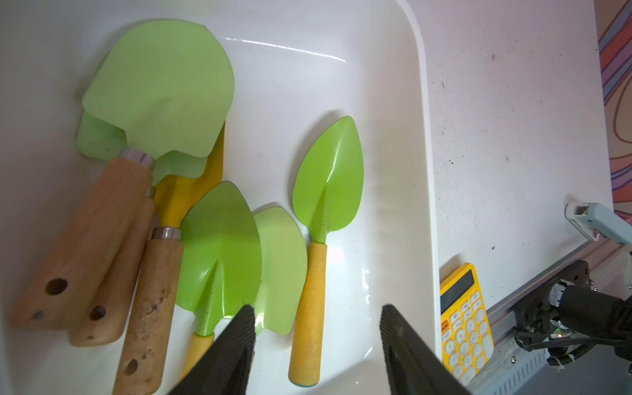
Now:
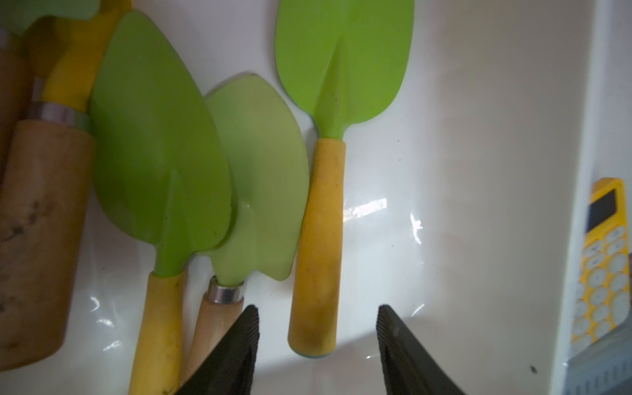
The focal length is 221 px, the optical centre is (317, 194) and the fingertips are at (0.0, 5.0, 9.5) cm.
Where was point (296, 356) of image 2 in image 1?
[293, 389]
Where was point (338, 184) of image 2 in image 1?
[323, 271]
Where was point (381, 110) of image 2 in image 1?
[346, 224]
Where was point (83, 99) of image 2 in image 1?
[179, 220]
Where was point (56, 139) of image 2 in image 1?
[173, 250]
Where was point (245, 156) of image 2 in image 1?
[268, 253]
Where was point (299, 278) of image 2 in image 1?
[298, 332]
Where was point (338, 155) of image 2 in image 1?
[323, 253]
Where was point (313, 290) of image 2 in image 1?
[308, 339]
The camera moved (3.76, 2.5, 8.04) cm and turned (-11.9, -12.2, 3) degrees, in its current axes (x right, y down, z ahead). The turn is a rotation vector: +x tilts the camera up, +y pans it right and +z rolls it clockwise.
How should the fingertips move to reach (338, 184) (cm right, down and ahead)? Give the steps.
Match in image 1: (323, 271)
Lens distortion: small, but non-square pixels can throw off triangulation
Depth ~ 11.0 cm
Right of the camera = (x - centre x) * depth / focal length = (338 - 317) * 11.0 / 221 = 1.0 cm
Down from the camera = (y - centre y) * depth / focal length = (184 - 194) * 11.0 / 221 = -0.5 cm
Offset = (right, down, depth) - fingertips = (1.0, -0.5, 11.0) - (0.0, 5.0, 9.5) = (1.0, -5.5, 1.5) cm
Between the fingers? no
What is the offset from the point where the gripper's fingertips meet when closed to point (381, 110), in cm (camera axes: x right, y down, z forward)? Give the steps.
Match in image 1: (346, 224)
Lens distortion: small, but non-square pixels can throw off triangulation
Depth ~ 12.1 cm
Right of the camera ~ 3.5 cm
Down from the camera ~ -4.3 cm
Offset = (right, down, depth) - fingertips = (3.5, -4.3, 12.1) - (0.0, 5.0, 9.5) = (3.5, -9.3, 2.6) cm
Between the fingers? no
